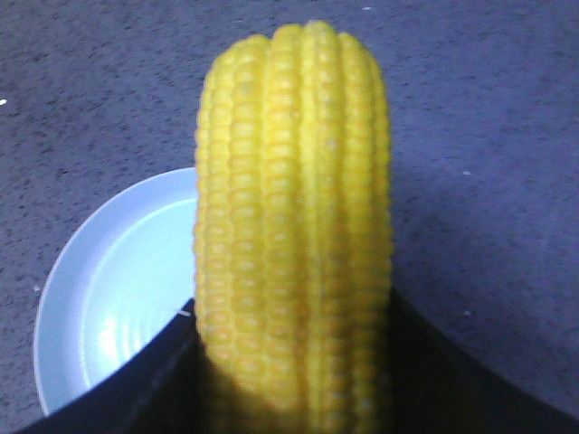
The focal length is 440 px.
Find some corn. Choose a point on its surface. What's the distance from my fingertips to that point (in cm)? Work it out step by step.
Where the fingertips would meet: at (298, 328), depth ≈ 11.7 cm
Corn: at (294, 248), depth ≈ 8.8 cm
Forward = object depth - fingertip depth = 8.8 - 11.7 = -2.9 cm
Right of the fingertips ≈ -0.1 cm
Down from the fingertips ≈ -2.4 cm
Distance = √(forward² + right² + down²) = √((-2.9)² + (-0.1)² + (-2.4)²) = 3.8 cm
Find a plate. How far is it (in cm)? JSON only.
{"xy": [119, 280], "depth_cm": 26.5}
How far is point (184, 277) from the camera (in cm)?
26.4
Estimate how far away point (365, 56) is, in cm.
10.5
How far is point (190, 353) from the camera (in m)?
0.086
